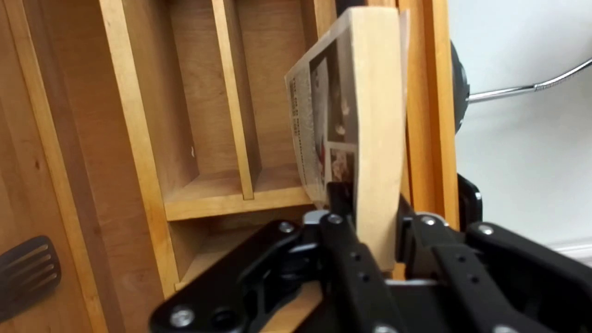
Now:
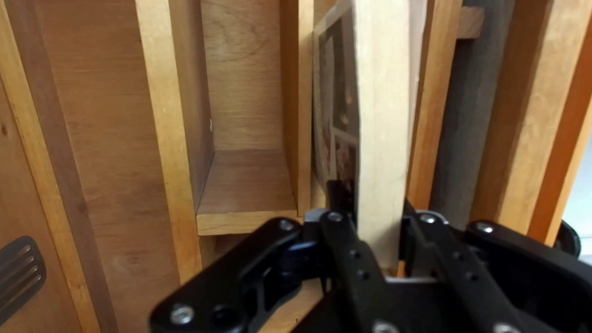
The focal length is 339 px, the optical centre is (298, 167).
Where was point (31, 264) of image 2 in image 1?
[48, 262]
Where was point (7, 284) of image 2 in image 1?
[28, 273]
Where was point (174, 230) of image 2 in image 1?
[147, 218]
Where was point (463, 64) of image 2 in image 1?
hidden
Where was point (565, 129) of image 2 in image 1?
[434, 100]
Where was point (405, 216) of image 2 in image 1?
on the gripper
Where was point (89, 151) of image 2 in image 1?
[102, 183]
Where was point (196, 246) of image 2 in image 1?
[165, 231]
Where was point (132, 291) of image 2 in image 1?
[140, 308]
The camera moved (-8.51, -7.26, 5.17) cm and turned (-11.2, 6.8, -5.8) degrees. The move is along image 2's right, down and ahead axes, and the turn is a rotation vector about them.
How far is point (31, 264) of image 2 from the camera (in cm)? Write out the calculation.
In image 1: (48, 262)
Lens distortion: small
With the camera's turn undone = (48, 262) rotated by (11.2, -6.8, 5.8) degrees = (-17, 170)
Disparity in y = 170 - 264 = -94 px
Pixels from centre = 170 - 167 = 3 px
Depth = (focal length * move down - pixels from centre * move ahead) / disparity = (339 * (-7.26) - 3 * 5.17) / (-94) = (-2461.14 - 15.51) / (-94) = -2476.65 / (-94) = 26.3 cm
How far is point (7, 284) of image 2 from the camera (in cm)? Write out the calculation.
In image 1: (28, 273)
Lens distortion: small
With the camera's turn undone = (28, 273) rotated by (11.2, -6.8, 5.8) degrees = (-40, 180)
Disparity in y = 180 - 284 = -104 px
Pixels from centre = 180 - 167 = 13 px
Depth = (focal length * move down - pixels from centre * move ahead) / disparity = (339 * (-7.26) - 13 * 5.17) / (-104) = (-2461.14 - 67.21) / (-104) = -2528.35 / (-104) = 24.3 cm
